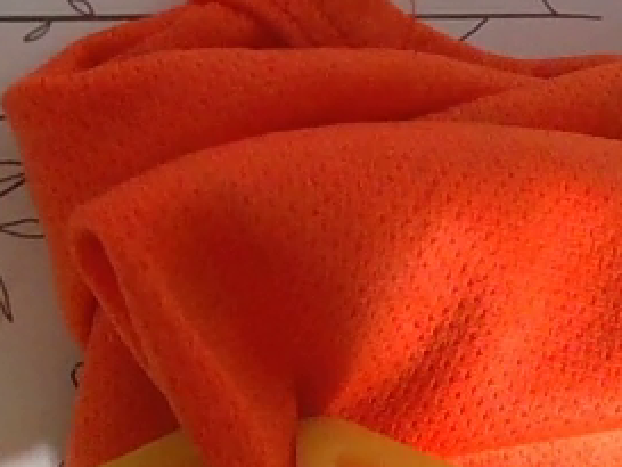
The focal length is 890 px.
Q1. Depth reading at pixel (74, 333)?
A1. 0.098 m.

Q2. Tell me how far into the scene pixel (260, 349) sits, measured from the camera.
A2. 0.082 m.

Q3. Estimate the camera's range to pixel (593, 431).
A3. 0.106 m.

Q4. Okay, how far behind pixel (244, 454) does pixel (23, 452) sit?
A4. 0.025 m.

